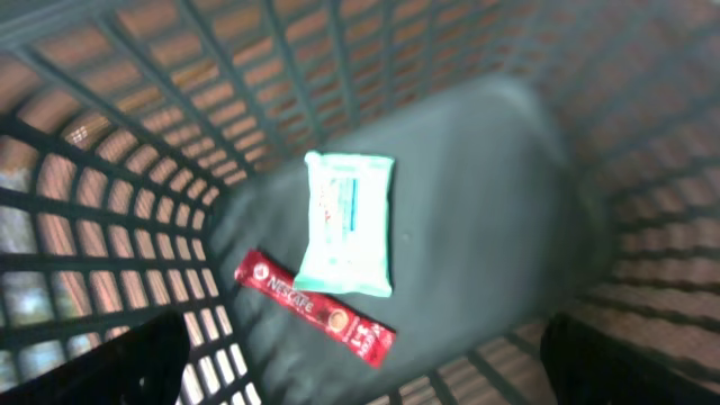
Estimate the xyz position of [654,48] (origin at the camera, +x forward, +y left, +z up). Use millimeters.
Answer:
(247, -199, 105)

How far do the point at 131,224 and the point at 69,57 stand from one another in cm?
11.8

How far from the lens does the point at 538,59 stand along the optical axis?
33.6 centimetres

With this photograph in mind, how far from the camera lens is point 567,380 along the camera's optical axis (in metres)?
0.083

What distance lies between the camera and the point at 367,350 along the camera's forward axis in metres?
0.320

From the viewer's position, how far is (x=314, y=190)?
1.087 ft

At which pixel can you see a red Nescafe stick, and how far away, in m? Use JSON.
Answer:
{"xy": [315, 308], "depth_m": 0.327}

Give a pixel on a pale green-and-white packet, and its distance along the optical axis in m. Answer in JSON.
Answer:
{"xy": [350, 221], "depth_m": 0.328}

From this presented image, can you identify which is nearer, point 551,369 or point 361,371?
point 551,369

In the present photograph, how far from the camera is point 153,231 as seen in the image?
274mm

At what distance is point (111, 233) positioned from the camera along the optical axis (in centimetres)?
23.3

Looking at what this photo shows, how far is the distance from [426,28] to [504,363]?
25.4 centimetres

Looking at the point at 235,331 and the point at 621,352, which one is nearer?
the point at 621,352

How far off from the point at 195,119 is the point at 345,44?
11.5 cm

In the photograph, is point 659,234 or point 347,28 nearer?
point 347,28

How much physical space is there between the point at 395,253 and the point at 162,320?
27.0 centimetres

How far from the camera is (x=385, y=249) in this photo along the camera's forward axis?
12.90 inches

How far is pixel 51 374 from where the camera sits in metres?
0.063

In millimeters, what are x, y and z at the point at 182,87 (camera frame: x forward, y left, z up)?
(219, 109, 70)
